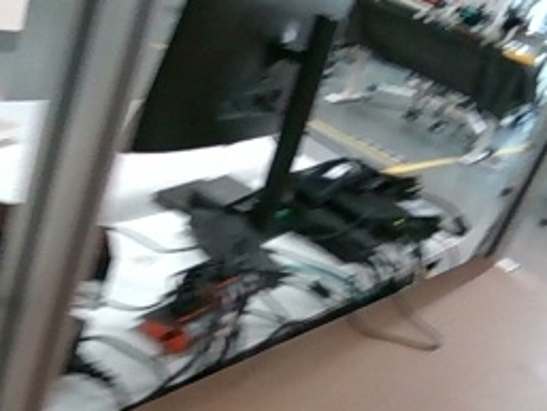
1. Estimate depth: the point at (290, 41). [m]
1.251m.
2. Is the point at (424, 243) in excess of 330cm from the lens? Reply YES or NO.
NO.
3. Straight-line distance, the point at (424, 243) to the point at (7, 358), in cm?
104.9cm.
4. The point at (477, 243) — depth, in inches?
61.7in.
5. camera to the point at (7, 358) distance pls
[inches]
20.1in.
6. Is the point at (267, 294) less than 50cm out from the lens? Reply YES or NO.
NO.
